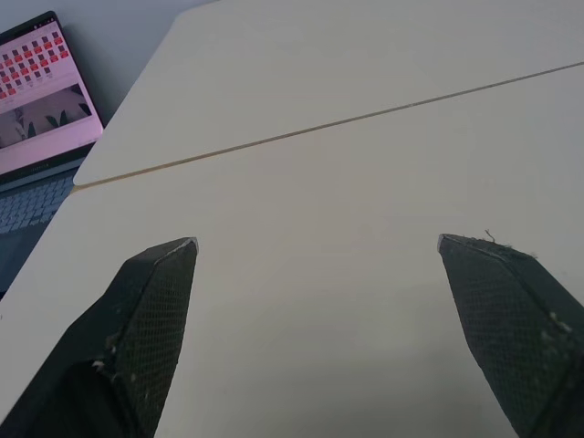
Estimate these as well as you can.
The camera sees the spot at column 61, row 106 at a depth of 64.1 cm.
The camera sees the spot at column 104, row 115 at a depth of 66.3 cm.
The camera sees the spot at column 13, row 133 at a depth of 66.2 cm.
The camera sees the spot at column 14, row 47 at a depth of 61.4 cm.
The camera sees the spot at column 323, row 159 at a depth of 23.2 cm.
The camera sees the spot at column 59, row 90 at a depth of 63.3 cm.
